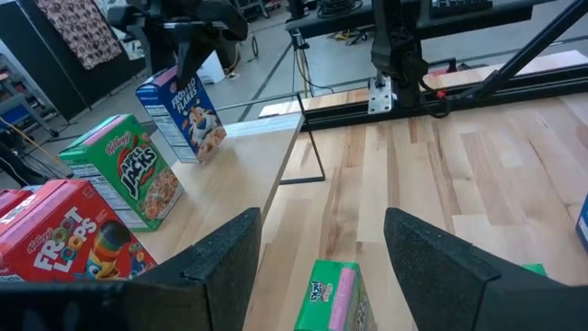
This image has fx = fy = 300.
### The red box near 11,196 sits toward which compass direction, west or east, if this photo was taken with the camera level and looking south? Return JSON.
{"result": "east"}

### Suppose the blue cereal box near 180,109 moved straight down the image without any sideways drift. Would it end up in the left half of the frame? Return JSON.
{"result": "yes"}

